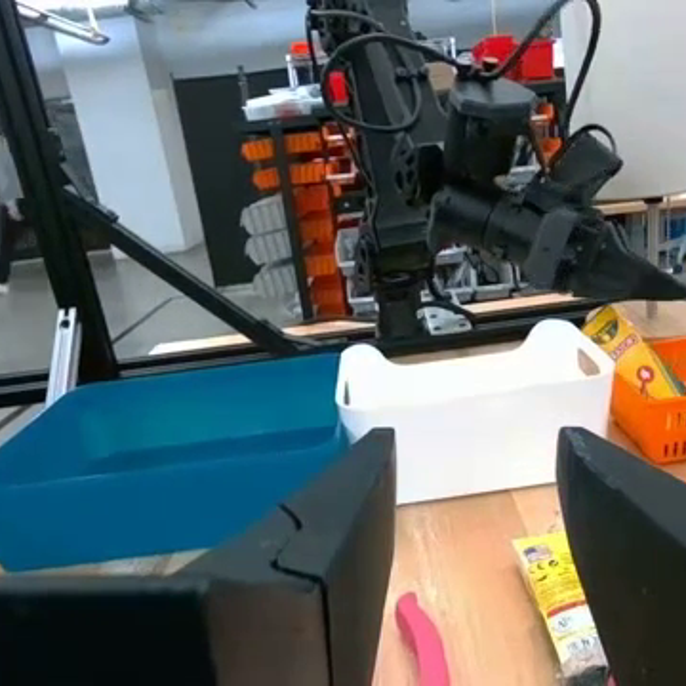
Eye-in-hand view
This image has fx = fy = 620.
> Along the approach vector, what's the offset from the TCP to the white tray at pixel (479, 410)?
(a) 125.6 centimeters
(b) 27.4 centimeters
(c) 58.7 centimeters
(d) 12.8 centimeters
(b)
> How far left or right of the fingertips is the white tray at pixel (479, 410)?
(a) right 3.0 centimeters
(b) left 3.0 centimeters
(a)
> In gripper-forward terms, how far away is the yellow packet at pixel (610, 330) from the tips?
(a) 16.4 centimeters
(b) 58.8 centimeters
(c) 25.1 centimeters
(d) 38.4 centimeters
(d)
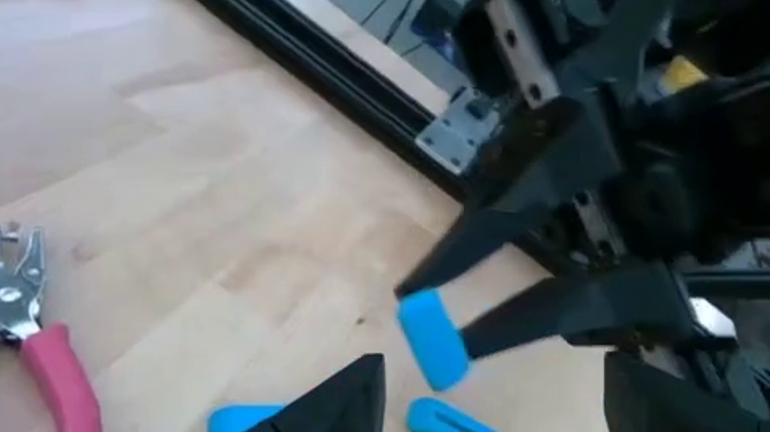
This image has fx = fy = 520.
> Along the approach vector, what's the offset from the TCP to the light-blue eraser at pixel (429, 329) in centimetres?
1.9 centimeters
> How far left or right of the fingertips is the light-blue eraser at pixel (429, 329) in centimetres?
Left 1.3 centimeters
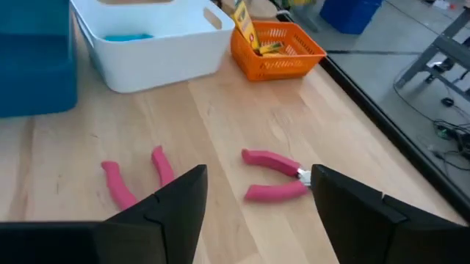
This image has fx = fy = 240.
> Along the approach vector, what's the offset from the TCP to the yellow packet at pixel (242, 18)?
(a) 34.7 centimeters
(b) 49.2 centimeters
(a)
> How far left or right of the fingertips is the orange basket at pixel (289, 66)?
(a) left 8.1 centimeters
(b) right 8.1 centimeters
(b)
